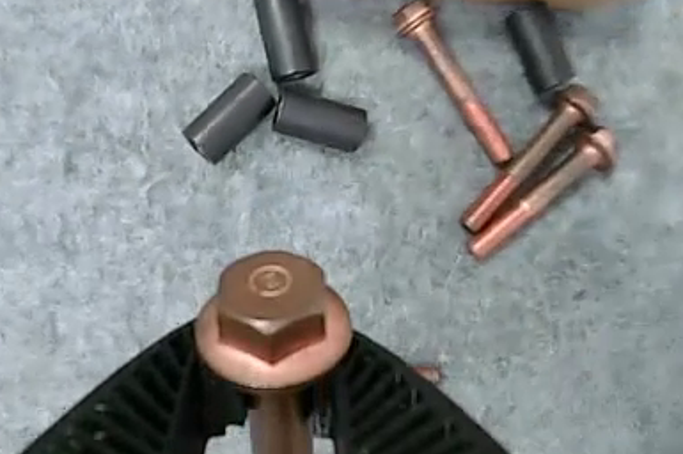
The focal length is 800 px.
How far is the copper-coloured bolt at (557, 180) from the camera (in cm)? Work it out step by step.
True span ≈ 7.1 cm
Endpoints: (469, 244), (614, 139)
Span in pixels = sqrt((614 - 469)^2 + (244 - 139)^2) = 179 px
Distance from the camera = focal length * true span / span in pixels = 800 * 7.1 / 179 = 31.7 cm
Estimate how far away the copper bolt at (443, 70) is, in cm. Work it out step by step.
True span ≈ 7.4 cm
Endpoints: (406, 3), (497, 164)
Span in pixels = sqrt((497 - 406)^2 + (164 - 3)^2) = 185 px
Distance from the camera = focal length * true span / span in pixels = 800 * 7.4 / 185 = 32.0 cm
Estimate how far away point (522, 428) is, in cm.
32.7
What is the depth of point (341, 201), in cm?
32.8
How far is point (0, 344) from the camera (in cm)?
30.6
